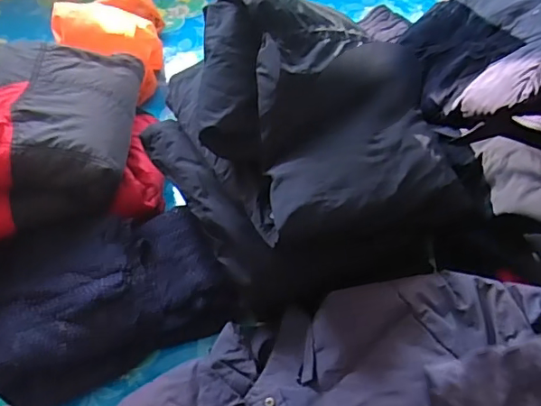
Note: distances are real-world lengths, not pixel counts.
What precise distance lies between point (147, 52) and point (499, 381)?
934 millimetres

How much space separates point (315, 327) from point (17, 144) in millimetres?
526

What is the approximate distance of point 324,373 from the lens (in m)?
0.673

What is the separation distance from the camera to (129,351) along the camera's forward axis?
780 mm

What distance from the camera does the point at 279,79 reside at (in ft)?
2.340

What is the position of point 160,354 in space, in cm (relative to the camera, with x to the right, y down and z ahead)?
(-16.3, 22.3, 79.9)

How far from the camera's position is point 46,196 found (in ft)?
2.780

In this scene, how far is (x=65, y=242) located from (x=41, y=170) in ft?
0.385

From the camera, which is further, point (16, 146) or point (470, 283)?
point (16, 146)

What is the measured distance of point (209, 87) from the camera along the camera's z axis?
0.730 metres

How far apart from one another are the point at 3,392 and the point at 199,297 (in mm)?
287

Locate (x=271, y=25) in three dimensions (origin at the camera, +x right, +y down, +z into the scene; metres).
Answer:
(0.001, -0.244, 0.744)

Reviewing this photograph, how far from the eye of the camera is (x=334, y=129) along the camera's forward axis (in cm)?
73.4

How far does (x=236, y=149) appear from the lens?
722 mm

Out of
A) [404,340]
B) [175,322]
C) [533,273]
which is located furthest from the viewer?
[175,322]

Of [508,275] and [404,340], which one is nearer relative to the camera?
[404,340]

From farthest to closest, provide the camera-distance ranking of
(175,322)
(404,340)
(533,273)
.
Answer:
1. (175,322)
2. (533,273)
3. (404,340)

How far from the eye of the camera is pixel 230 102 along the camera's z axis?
0.727 m

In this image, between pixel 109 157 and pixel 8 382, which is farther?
pixel 109 157

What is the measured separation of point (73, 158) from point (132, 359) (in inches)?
12.50

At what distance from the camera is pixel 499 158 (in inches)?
29.85

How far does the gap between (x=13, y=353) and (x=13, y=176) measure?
0.268 metres

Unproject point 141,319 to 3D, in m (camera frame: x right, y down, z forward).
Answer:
(-0.183, 0.166, 0.766)
